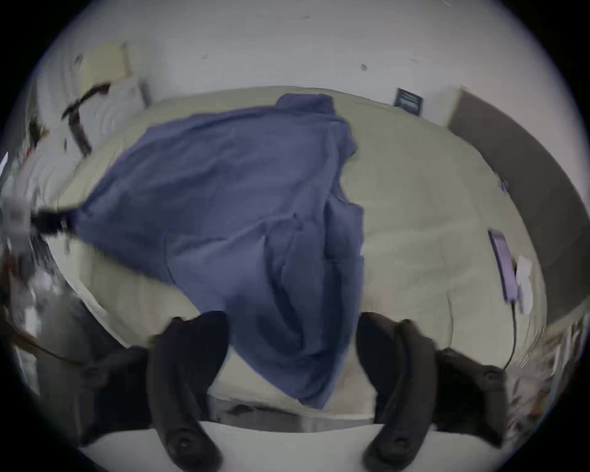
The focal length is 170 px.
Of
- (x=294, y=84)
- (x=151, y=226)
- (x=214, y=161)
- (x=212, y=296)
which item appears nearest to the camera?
(x=212, y=296)

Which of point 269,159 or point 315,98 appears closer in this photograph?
point 269,159

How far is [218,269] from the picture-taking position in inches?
7.68

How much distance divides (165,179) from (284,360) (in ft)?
1.184

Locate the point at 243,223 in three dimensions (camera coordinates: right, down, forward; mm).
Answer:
(-71, -18, 231)

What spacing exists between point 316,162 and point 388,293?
0.204 meters

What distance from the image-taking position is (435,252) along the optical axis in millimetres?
190

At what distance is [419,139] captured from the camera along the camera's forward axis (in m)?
0.383

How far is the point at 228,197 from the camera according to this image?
25.6cm

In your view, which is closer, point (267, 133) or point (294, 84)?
point (267, 133)

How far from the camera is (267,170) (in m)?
0.237

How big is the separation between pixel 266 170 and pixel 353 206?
0.430ft

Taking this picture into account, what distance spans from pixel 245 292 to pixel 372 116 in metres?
0.603

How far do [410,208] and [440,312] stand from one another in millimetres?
156

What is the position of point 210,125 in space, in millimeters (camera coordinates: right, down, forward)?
(-207, -270, 336)

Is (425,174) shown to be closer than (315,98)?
Yes

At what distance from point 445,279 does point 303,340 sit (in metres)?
0.196

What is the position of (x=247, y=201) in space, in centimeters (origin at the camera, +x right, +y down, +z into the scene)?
(-7.1, -5.2, 25.1)

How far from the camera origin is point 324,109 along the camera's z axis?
38.7 cm

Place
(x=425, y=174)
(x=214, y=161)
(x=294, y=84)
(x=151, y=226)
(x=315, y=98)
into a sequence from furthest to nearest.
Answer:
(x=294, y=84) > (x=315, y=98) > (x=425, y=174) > (x=214, y=161) > (x=151, y=226)

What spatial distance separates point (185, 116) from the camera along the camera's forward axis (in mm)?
415

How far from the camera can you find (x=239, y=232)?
0.220 metres

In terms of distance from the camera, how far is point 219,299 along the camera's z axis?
0.587 feet
